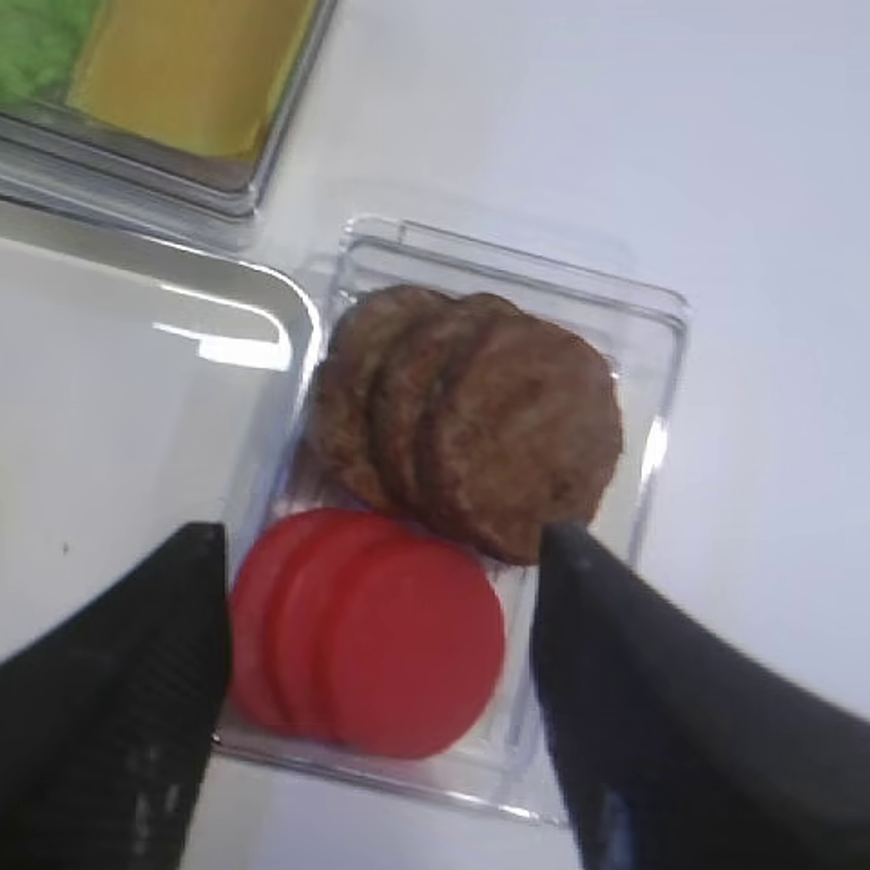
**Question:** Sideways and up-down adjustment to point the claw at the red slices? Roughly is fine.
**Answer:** Left: 0 cm / down: 12 cm

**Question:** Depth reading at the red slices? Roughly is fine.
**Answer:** About 31 cm

